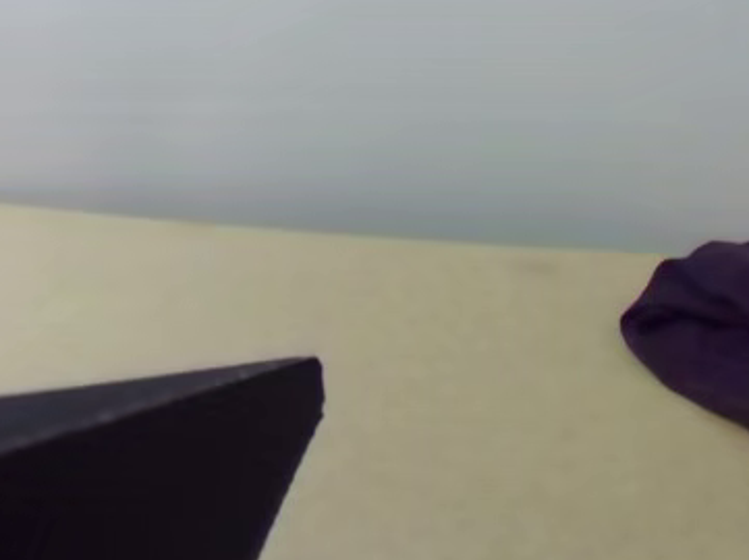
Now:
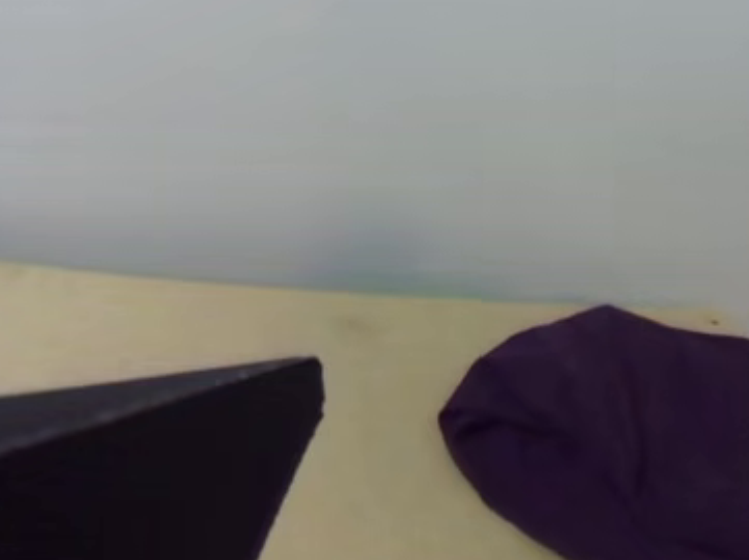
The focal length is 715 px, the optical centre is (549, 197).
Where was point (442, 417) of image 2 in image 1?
[625, 317]
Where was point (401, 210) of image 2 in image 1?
[585, 176]
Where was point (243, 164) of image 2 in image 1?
[435, 132]
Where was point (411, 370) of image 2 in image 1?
[594, 297]
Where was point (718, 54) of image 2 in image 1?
out of view
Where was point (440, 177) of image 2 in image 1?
[621, 142]
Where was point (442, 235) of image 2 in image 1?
[625, 202]
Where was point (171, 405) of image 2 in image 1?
on the gripper
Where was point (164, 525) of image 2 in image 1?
on the gripper
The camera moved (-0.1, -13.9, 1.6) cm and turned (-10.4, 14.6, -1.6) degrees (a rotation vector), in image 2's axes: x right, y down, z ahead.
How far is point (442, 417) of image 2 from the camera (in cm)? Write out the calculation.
Match in image 1: (625, 317)
Lens distortion: too large to triangulate
Depth ≈ 42.2 cm
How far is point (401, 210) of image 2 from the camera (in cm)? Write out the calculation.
Match in image 1: (585, 176)
Lens distortion: small
Without the rotation = (585, 176) rotated by (10.4, -14.6, 1.6) degrees = (401, 40)
Shift in y = 40 - 210 = -170 px
Pixels from centre = 40 - 197 = -157 px
Depth = (focal length * move down - pixels from centre * move ahead) / shift = (715 * (-13.9) - (-157) * 1.6) / (-170) = (-9938.5 - (-251.2)) / (-170) = -9687.3 / (-170) = 57.0 cm
